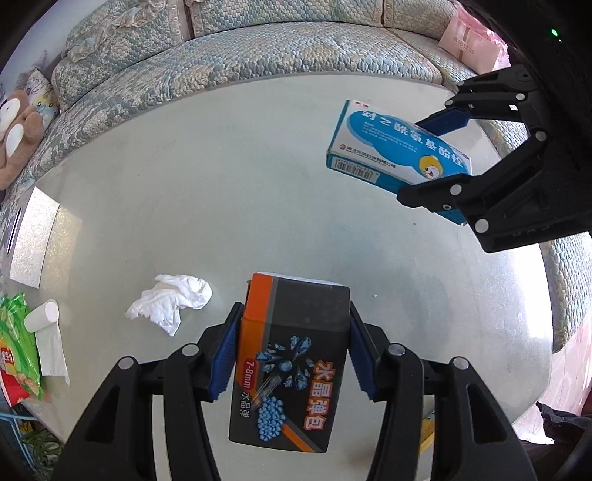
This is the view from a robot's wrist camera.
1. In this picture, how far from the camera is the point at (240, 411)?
8 centimeters
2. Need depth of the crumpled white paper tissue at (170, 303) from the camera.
17 centimeters
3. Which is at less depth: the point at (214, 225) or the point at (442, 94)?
the point at (214, 225)
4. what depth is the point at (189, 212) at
25 centimeters
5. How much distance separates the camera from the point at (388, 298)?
21 centimeters
